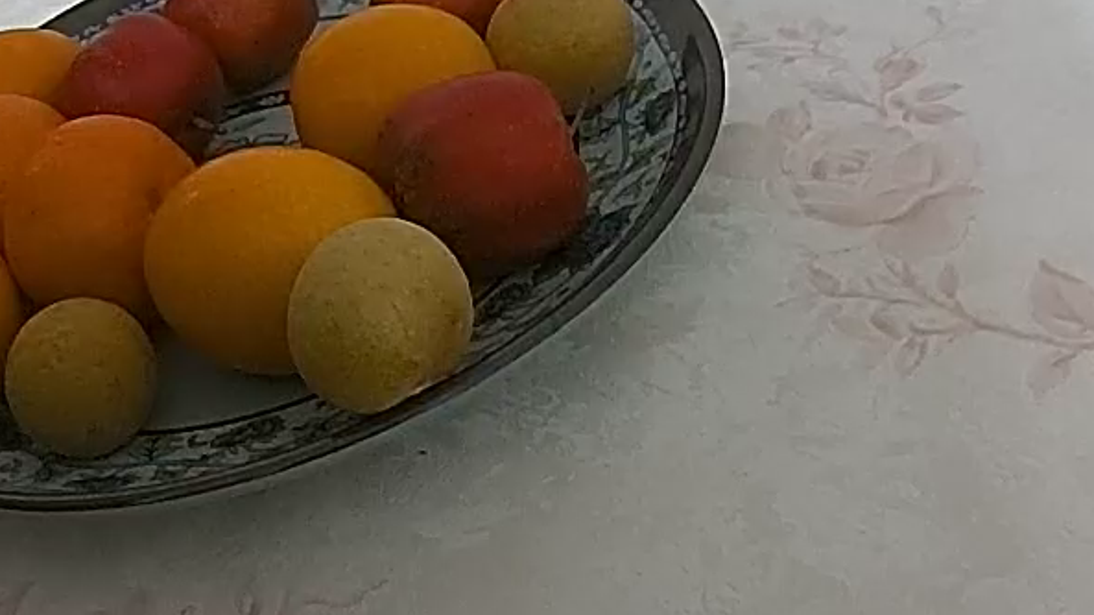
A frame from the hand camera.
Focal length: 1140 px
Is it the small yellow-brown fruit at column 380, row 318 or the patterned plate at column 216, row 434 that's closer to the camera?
The small yellow-brown fruit.
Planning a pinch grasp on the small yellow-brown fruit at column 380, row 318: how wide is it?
roughly 2.4 cm
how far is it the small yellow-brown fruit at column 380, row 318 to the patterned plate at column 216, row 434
The distance is about 4.2 cm.
